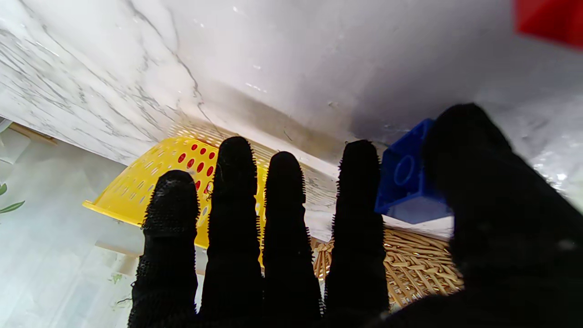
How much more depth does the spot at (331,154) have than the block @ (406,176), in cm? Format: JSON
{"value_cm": 6.8}
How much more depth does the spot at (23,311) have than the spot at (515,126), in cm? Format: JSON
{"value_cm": 36.8}
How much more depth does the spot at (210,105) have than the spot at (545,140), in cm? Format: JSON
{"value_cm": 5.1}
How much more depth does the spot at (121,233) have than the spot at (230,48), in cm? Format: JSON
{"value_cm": 47.5}
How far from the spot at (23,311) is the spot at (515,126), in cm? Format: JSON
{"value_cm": 73.7}
